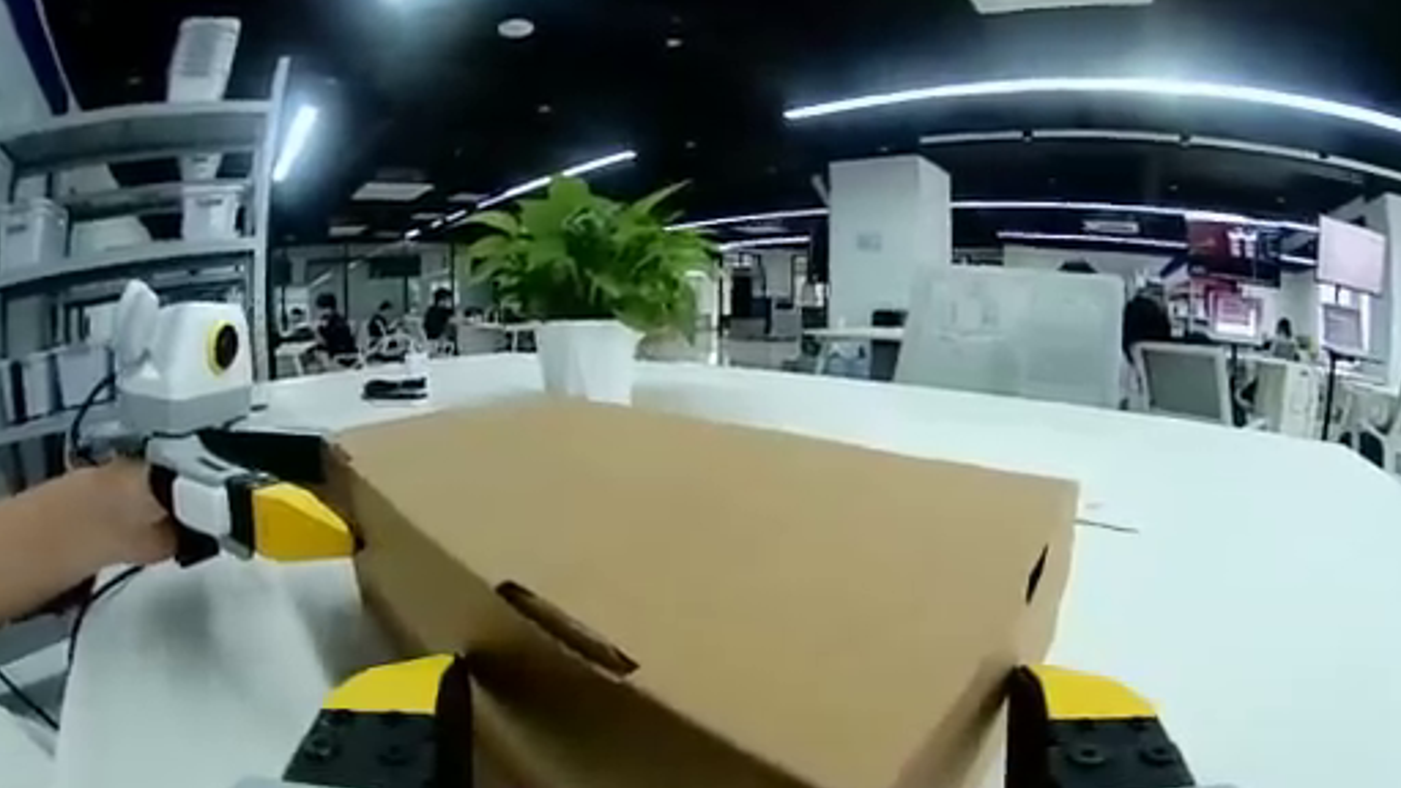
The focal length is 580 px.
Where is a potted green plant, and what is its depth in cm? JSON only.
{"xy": [597, 266], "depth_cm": 74.7}
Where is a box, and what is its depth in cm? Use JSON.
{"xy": [742, 641], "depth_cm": 9.2}
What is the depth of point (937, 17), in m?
2.483
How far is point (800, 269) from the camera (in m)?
5.397
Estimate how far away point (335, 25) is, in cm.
219.9
